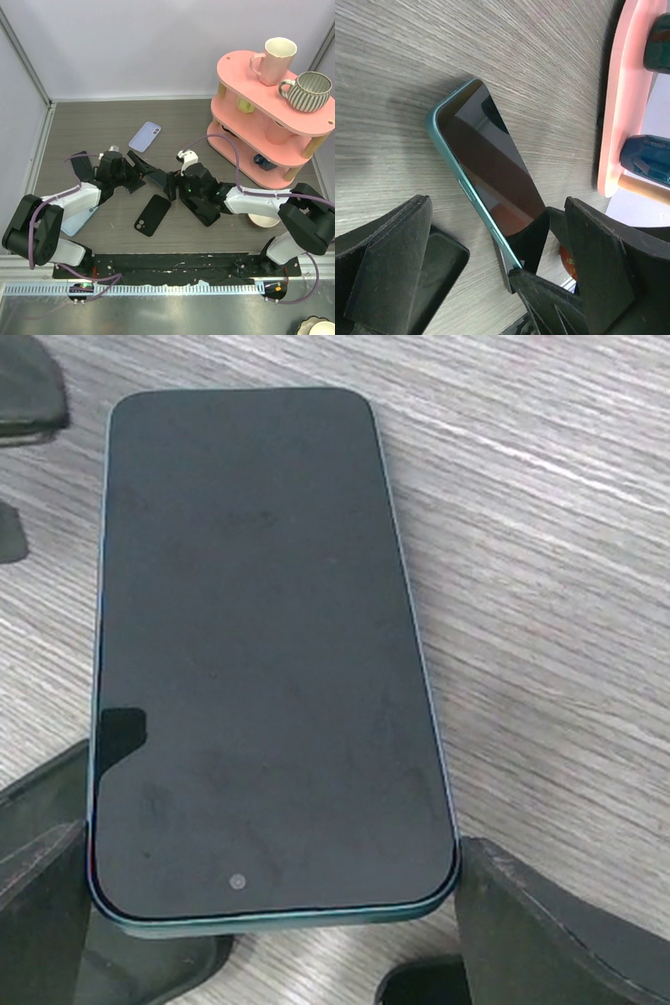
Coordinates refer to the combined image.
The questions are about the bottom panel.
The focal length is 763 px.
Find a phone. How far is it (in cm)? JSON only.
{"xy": [266, 648], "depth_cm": 16.0}
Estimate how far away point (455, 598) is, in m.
0.199
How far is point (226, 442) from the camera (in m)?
0.190
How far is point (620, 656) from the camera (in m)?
0.187
